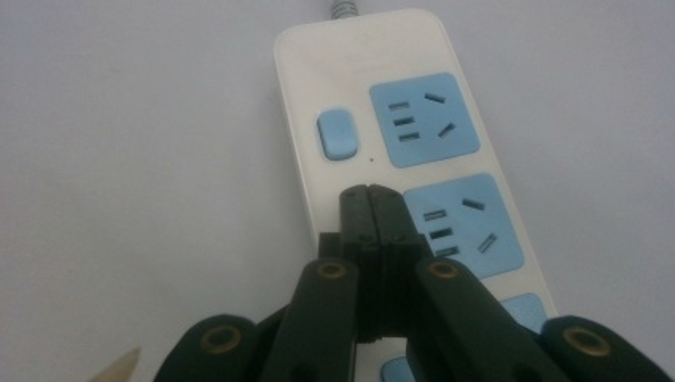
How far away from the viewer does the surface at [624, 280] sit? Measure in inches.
5.7 inches

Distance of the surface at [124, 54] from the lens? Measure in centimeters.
15.8 centimeters

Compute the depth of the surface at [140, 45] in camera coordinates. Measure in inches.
6.3 inches

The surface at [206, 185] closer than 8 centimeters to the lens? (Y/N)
N

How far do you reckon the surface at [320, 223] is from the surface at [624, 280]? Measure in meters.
0.133 meters

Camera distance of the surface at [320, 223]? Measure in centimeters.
11.2 centimeters

